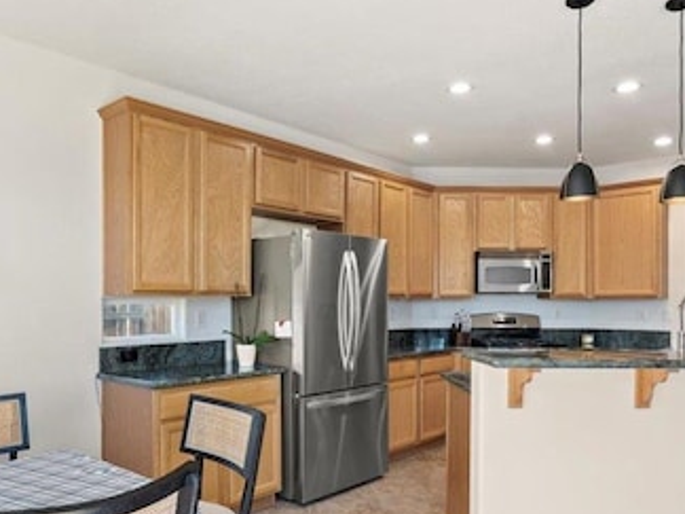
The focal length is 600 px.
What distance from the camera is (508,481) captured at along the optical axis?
2.66m

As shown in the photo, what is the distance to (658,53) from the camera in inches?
130

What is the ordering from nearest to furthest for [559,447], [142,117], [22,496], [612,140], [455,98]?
[22,496], [559,447], [142,117], [455,98], [612,140]

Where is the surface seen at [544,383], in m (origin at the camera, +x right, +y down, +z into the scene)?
(0.88, 0.56, 2.69)

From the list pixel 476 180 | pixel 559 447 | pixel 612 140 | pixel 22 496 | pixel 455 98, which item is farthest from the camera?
pixel 476 180

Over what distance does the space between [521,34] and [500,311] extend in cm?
349

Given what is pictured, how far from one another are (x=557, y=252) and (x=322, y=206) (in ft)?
8.10

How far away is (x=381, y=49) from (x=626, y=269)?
11.2 feet

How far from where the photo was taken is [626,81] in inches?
146

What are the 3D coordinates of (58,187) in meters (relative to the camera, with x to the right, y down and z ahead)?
(-1.56, -0.38, 3.21)

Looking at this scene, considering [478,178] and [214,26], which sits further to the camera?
[478,178]

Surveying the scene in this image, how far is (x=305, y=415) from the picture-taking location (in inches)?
150

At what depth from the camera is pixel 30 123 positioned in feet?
10.2

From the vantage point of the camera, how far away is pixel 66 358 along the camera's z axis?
321cm

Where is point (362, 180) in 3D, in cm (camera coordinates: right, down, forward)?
(15, -61, 494)

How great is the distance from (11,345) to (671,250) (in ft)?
16.9

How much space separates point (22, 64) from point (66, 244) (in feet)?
3.13

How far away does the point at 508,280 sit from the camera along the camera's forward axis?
570 centimetres

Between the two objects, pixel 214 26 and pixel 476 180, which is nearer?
pixel 214 26

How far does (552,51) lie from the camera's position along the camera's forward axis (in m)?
3.27

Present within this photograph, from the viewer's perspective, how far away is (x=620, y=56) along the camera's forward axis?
333cm

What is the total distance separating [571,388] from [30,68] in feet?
10.2

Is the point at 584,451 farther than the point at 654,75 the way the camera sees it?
No
